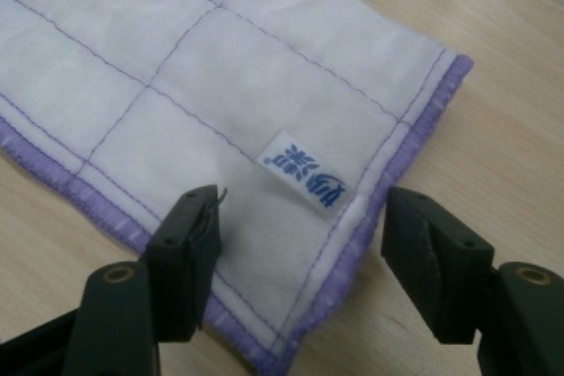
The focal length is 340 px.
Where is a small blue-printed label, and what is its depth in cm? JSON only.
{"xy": [295, 165], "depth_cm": 9.8}
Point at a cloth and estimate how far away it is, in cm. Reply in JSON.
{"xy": [138, 97], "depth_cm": 12.5}
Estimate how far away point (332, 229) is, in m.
0.10
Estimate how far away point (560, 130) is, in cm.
13.7
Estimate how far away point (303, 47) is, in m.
0.14
